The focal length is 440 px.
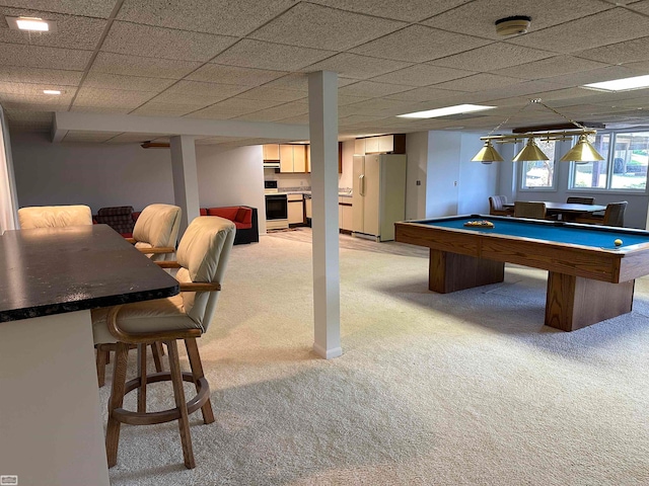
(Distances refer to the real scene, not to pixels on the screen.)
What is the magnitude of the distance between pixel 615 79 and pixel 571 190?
691cm

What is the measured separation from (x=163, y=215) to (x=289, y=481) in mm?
2038

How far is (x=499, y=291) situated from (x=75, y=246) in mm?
4359

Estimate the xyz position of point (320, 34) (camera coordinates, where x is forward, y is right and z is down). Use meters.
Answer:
(2.16, -0.02, -1.03)

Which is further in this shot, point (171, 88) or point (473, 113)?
point (473, 113)

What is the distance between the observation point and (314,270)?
3316 millimetres

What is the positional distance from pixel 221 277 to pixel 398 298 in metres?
3.06

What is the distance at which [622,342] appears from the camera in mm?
3541

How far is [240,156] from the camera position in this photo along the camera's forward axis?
9086 mm

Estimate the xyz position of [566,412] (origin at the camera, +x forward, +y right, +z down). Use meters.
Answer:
(2.54, 1.41, 0.99)

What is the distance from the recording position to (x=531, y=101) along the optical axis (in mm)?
4445

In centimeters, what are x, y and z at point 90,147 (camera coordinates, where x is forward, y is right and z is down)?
(776, -415, -170)

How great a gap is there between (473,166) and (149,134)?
656 cm

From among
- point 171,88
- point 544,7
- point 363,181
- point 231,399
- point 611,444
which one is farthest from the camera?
point 363,181

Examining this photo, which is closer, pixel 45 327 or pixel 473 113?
pixel 45 327

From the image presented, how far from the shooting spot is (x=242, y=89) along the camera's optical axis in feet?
11.6

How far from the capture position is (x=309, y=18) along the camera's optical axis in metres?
1.93

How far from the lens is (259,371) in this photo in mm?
3117

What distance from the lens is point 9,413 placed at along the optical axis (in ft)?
4.53

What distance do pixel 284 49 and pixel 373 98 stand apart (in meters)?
1.87

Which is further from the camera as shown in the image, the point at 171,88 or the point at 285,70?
the point at 171,88

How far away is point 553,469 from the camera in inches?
81.0

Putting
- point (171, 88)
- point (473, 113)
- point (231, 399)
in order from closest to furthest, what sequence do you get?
point (231, 399) → point (171, 88) → point (473, 113)
